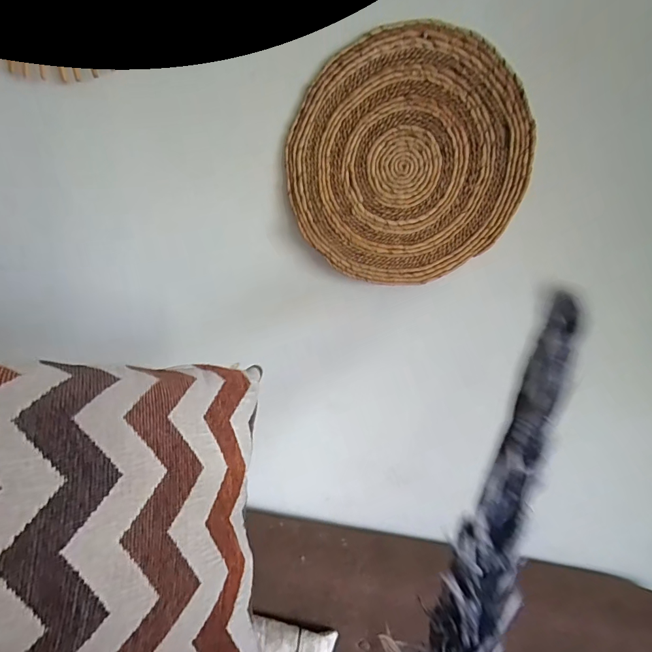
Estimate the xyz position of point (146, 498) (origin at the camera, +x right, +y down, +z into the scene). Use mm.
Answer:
(-132, 127, 292)

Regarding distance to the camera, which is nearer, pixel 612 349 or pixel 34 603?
pixel 34 603

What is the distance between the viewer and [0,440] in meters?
0.26

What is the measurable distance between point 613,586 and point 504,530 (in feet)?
1.94

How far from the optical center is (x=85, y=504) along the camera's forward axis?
26.6cm

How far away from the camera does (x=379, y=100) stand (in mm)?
588

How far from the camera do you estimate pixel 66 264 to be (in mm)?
779

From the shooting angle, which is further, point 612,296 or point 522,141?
point 612,296

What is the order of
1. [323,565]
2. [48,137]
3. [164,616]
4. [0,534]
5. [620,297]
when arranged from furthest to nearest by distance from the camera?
[620,297] → [323,565] → [48,137] → [164,616] → [0,534]

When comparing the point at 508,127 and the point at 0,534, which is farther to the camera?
the point at 508,127

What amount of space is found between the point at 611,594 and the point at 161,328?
99.6cm

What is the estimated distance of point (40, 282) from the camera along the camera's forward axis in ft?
2.60

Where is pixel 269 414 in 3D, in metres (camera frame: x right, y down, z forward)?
(-0.122, 0.191, 0.858)

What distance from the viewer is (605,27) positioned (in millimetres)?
713

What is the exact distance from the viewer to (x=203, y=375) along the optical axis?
0.39 m

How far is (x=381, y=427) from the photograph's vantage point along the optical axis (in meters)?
0.79

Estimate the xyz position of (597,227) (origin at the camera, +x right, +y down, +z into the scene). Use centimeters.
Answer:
(71.7, -26.1, 105.0)

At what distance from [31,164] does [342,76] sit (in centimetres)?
57.0

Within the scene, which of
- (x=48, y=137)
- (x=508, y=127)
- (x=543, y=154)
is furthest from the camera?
(x=543, y=154)

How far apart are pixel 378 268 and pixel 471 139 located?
0.23 meters

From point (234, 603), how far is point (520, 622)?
70.5cm

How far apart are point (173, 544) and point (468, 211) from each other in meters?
0.58

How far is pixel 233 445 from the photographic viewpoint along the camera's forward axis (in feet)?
1.25
